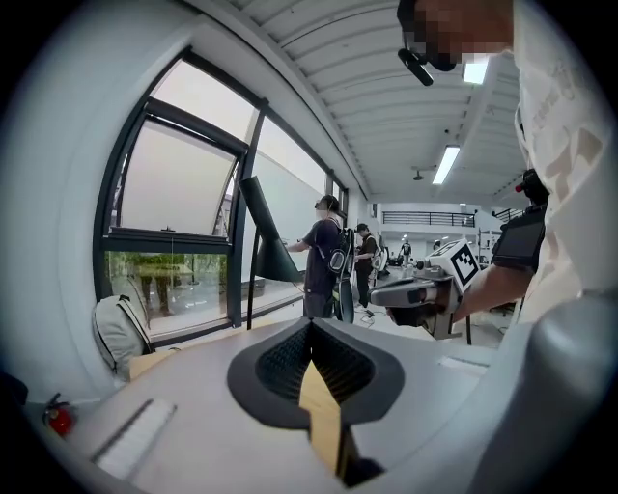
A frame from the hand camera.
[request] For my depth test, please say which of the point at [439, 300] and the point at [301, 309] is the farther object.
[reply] The point at [301, 309].
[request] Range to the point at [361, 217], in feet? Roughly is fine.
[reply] 12 ft.
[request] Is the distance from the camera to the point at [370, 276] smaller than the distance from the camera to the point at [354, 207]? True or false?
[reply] True.
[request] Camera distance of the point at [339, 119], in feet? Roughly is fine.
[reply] 5 ft.
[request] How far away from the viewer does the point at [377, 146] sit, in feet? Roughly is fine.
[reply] 7 ft.
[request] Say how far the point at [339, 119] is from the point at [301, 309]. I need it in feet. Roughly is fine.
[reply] 9 ft.
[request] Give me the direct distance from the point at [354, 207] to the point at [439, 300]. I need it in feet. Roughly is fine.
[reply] 11 ft.
